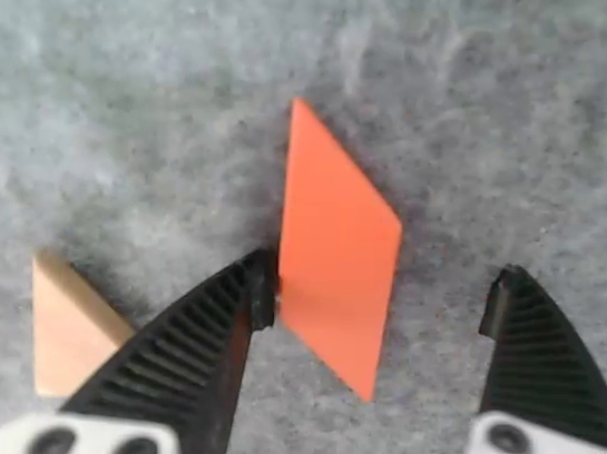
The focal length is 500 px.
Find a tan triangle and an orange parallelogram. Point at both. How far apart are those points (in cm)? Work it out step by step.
Tan triangle: at (65, 326), depth ≈ 11.8 cm
Orange parallelogram: at (338, 255), depth ≈ 11.6 cm
Gap across the image ≈ 6.6 cm
Depth gap = 11.8 - 11.6 = 0.2 cm
Total distance = √(gap across the image² + depth gap²) = √(6.6² + 0.2²) = 6.6 cm
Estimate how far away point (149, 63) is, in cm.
10.7
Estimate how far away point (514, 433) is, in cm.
7.5
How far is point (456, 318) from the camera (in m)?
0.127
